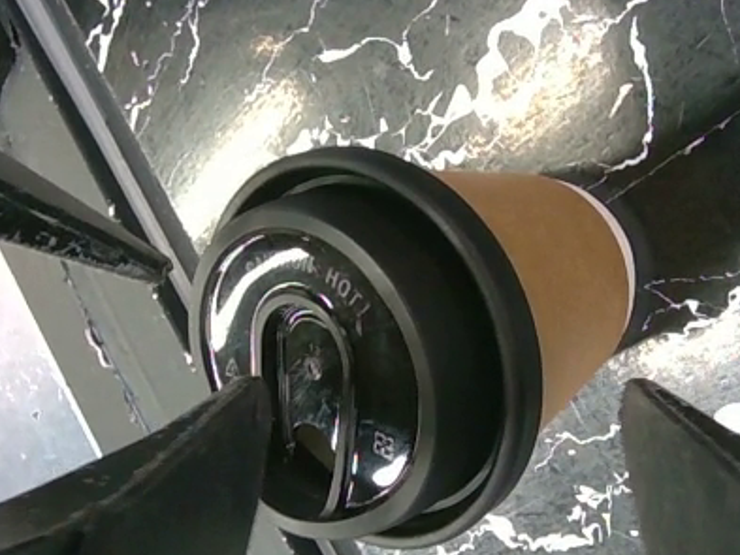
The depth of the surface at (464, 121) exceeds that of the surface at (113, 236) by 10.4 cm.
The surface at (245, 95) and the lid at (356, 364) sit about 19.0 cm from each other.
Looking through the camera, the lid at (356, 364) is about 14.3 cm away.
